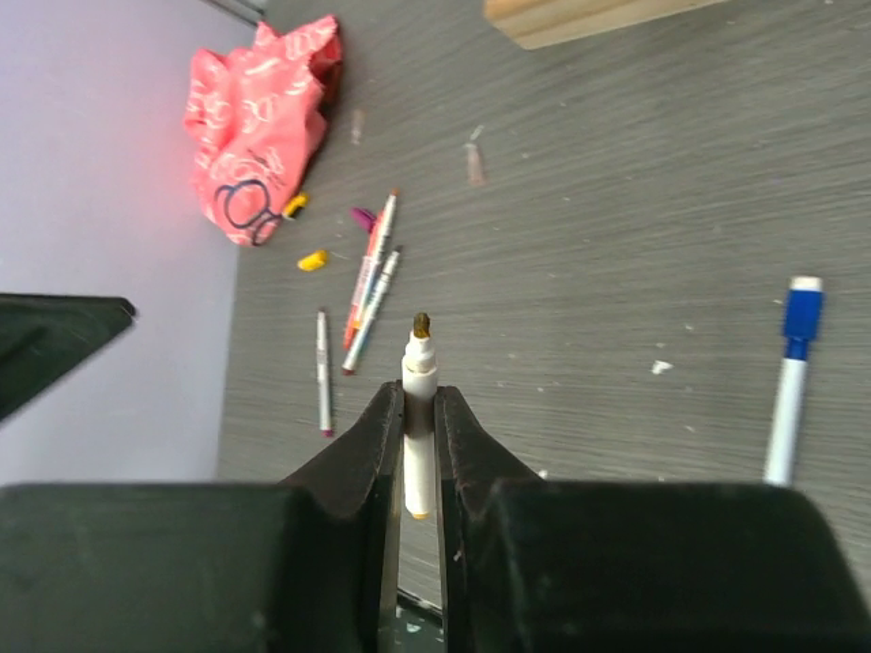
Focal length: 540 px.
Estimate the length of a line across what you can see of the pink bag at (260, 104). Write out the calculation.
Physical size ≈ 27.3 cm
Edges: (242, 244), (271, 28)
Size in the image = √((271 - 242)² + (244 - 28)²) = 218 px
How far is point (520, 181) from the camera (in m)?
0.395
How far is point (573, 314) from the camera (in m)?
0.351
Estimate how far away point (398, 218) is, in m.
0.492
